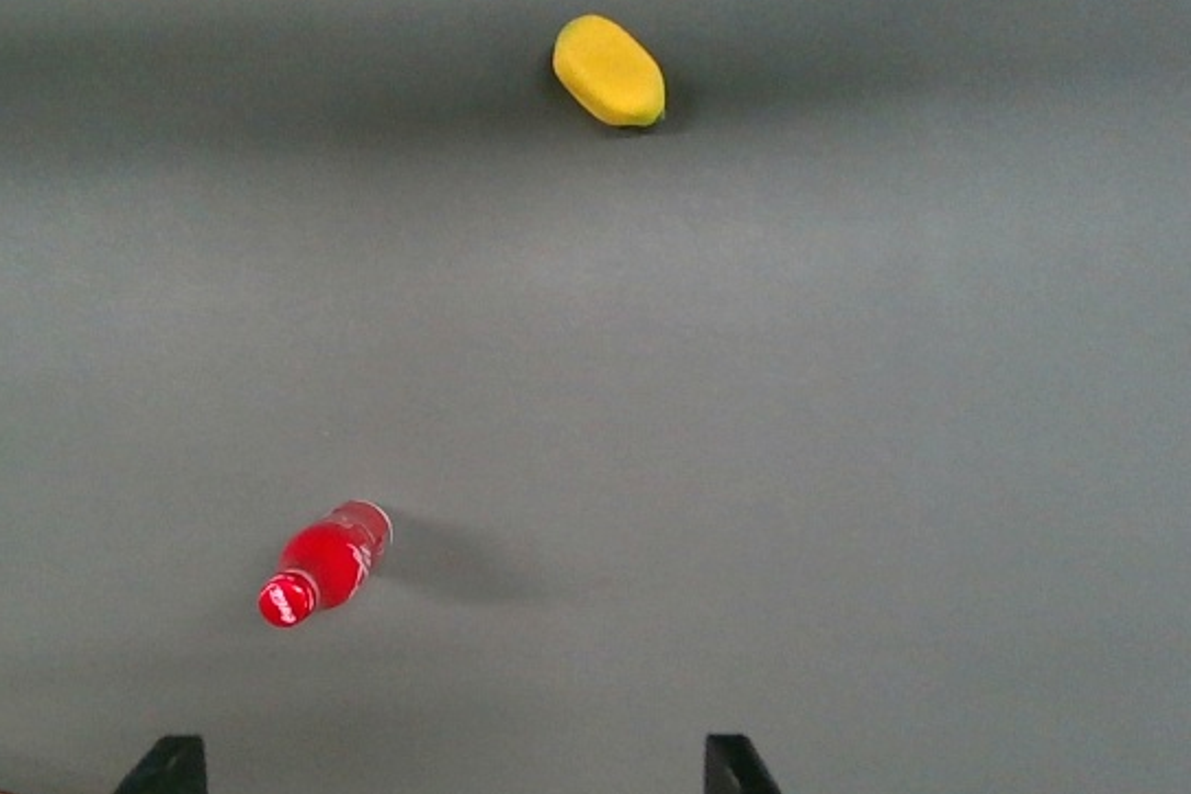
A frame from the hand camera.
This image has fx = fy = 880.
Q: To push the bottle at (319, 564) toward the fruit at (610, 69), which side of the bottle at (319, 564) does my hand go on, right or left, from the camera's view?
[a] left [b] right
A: [a] left
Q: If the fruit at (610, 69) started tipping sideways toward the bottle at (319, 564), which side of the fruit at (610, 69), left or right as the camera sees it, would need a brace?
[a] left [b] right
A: [a] left
